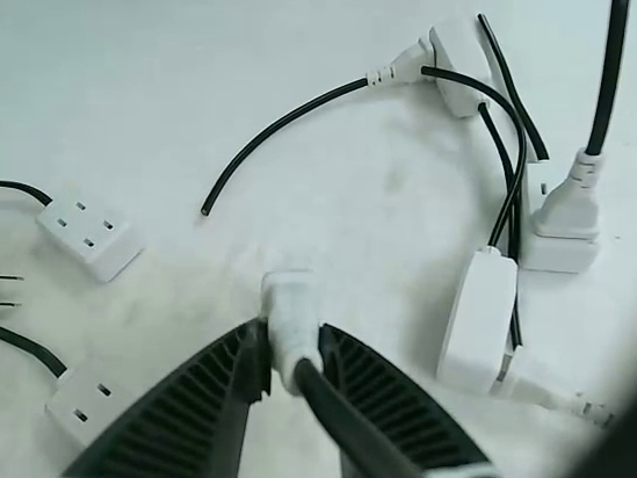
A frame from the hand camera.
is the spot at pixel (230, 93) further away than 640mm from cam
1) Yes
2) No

2)

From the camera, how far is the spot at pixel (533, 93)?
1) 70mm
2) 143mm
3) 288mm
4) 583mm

3)

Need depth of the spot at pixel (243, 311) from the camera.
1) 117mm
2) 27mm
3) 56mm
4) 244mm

4)

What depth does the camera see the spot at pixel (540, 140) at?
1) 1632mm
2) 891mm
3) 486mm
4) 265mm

4)

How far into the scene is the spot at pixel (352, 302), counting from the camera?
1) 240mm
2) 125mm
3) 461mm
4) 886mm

1)

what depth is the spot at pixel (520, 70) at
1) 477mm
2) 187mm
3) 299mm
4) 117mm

3)

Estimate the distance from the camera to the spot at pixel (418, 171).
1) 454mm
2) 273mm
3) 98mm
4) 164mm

2)

